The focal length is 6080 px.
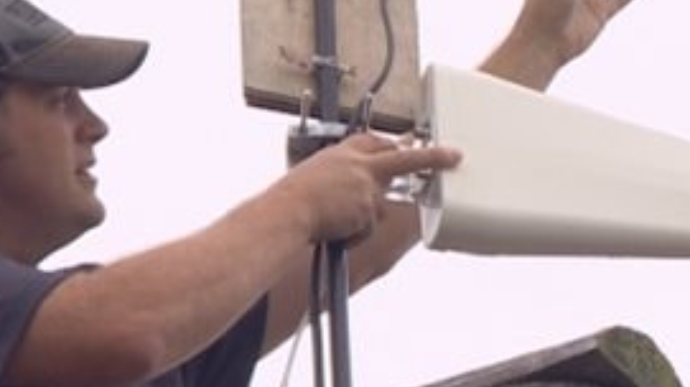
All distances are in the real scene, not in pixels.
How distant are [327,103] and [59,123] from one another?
0.61 meters

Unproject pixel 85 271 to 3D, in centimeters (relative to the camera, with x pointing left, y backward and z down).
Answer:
(42, -981, 13)

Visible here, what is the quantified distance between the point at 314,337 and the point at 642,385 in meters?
0.58

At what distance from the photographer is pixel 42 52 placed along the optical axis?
1053 cm

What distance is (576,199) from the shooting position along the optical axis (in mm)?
10307

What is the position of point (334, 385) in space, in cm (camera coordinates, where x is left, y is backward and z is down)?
(2, -990, 31)

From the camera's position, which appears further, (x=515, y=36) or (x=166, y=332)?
(x=515, y=36)

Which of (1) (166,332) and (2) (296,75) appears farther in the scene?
(2) (296,75)

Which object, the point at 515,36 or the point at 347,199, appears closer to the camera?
the point at 347,199

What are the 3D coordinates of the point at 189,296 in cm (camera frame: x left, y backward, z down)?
(24, -945, 16)

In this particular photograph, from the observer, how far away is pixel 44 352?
940cm

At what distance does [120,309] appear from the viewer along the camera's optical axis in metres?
9.38

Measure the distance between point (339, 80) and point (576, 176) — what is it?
92 cm

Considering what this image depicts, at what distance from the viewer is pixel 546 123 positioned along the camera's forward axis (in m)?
10.3

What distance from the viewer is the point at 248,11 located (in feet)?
36.6

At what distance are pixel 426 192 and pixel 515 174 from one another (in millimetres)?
164

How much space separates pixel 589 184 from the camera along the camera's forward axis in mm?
10337

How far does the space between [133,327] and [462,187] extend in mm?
924

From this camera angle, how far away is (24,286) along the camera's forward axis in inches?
377

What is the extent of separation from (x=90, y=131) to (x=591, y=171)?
916 millimetres

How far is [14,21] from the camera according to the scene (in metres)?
10.6
